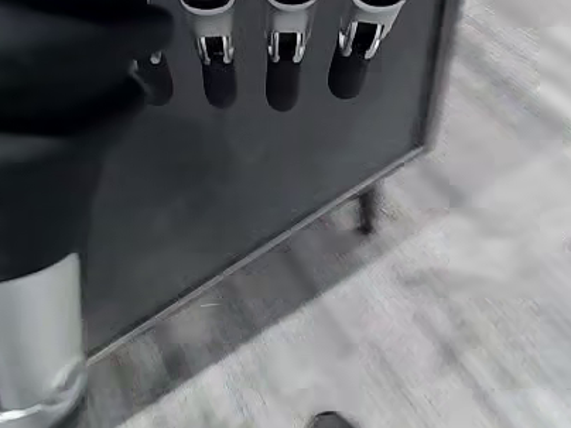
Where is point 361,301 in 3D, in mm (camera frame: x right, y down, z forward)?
(104, 123, 638)

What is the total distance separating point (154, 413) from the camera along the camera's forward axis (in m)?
0.622

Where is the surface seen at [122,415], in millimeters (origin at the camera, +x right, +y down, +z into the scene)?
(-236, 292, 628)

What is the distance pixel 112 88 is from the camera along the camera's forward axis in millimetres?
58

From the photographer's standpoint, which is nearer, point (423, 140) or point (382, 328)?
point (423, 140)

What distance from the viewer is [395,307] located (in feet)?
2.057

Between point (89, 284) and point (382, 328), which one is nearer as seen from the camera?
point (89, 284)

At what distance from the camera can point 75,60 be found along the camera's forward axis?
5.0 cm

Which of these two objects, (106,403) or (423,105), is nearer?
(423,105)

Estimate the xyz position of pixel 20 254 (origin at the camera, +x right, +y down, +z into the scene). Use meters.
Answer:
(-0.036, 0.006, 0.058)

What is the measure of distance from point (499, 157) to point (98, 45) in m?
0.731

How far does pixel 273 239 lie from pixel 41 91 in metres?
0.371

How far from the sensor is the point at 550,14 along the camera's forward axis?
0.789 m

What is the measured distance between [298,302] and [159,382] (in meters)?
0.235

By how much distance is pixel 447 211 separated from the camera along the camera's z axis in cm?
67.3

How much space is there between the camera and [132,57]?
5.9 centimetres

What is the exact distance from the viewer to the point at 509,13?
808mm

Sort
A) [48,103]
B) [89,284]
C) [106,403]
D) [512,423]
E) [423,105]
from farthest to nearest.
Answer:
[106,403]
[512,423]
[423,105]
[89,284]
[48,103]

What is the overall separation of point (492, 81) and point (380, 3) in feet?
2.393

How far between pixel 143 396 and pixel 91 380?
94 millimetres

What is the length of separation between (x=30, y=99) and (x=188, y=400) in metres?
0.645

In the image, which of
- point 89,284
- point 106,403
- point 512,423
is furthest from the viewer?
point 106,403

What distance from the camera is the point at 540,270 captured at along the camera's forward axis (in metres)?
0.614
